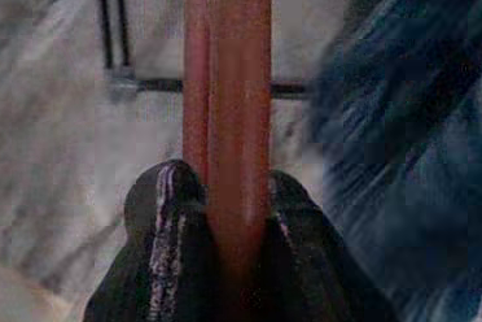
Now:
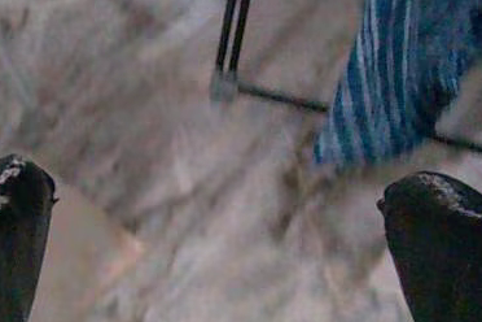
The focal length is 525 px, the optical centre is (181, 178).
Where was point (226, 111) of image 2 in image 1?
[131, 111]
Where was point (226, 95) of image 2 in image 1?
[126, 91]
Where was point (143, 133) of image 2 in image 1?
[43, 162]
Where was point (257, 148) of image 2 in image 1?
[174, 151]
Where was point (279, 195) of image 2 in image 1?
hidden
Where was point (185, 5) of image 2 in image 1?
out of view
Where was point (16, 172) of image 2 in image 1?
on the gripper
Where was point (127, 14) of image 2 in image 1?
out of view
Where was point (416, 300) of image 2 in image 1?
on the gripper
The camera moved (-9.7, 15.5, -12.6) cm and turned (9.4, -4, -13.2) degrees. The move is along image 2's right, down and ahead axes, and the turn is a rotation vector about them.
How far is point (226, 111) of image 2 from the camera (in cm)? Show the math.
Same point in image 1: (131, 111)
Lens distortion: small
Without the rotation = (131, 111) rotated by (-9.4, 4, 13.2) degrees = (174, 192)
Parallax in y = 192 − 111 = 81 px
Pixels from centre = 192 − 178 = 14 px
Depth = (focal length × move down − pixels from centre × move ahead) ÷ parallax = (525 × 15.5 − 14 × (-12.6)) ÷ 81 = (8137.5 − (-176.4)) ÷ 81 = 8313.9 ÷ 81 = 102.6 cm
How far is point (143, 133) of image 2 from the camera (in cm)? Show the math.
Same point in image 1: (43, 162)
Lens distortion: small
Without the rotation = (43, 162) rotated by (-9.4, 4, 13.2) degrees = (78, 221)
Parallax in y = 221 − 133 = 88 px
Pixels from centre = 221 − 178 = 43 px
Depth = (focal length × move down − pixels from centre × move ahead) ÷ parallax = (525 × 15.5 − 43 × (-12.6)) ÷ 88 = (8137.5 − (-541.8)) ÷ 88 = 8679.3 ÷ 88 = 98.6 cm
